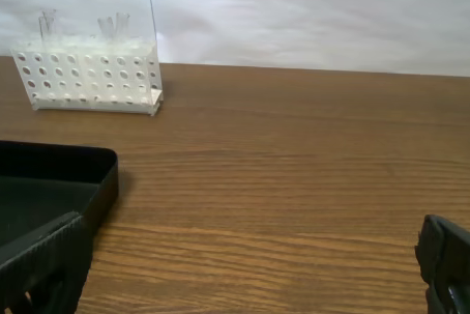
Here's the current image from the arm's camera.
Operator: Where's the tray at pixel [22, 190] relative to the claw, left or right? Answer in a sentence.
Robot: Relative to my fingers, the tray at pixel [22, 190] is on my left.
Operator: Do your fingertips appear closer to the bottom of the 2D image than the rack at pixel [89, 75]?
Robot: Yes.
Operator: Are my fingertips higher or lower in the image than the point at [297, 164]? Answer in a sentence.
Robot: In the image, the fingertips appear lower than the point at [297, 164].
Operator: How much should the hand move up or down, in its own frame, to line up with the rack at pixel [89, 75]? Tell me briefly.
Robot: Move the gripper 7.4 centimeters down.
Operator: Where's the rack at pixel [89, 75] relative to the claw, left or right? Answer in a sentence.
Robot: Relative to my fingers, the rack at pixel [89, 75] is on my left.
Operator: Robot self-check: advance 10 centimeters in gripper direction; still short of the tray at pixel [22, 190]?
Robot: Yes
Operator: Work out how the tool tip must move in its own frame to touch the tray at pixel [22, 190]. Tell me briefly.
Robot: It's 23.9 centimeters left, 14.2 centimeters down and 19.5 centimeters forward.
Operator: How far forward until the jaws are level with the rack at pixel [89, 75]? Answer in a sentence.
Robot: In the pointing direction, the distance still to close between the jaws and the rack at pixel [89, 75] is 35.1 centimeters.
